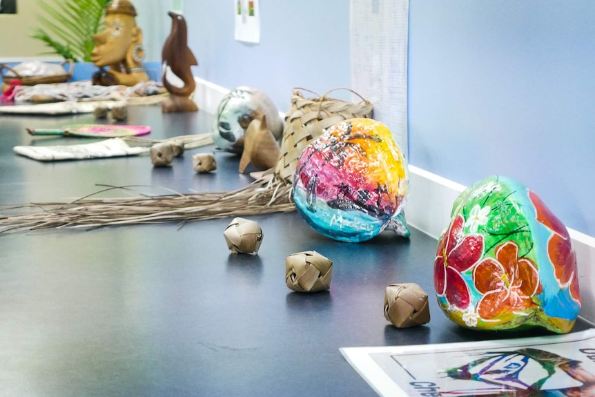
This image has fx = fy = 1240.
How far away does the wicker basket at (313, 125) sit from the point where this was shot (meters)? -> The camera sees the wicker basket at (313, 125) at a depth of 2.37 m.
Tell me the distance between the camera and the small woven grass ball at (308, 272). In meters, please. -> Relative to the camera, the small woven grass ball at (308, 272) sits at a depth of 1.85 m.
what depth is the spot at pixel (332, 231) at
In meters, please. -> The depth at the spot at pixel (332, 231) is 2.11 m.
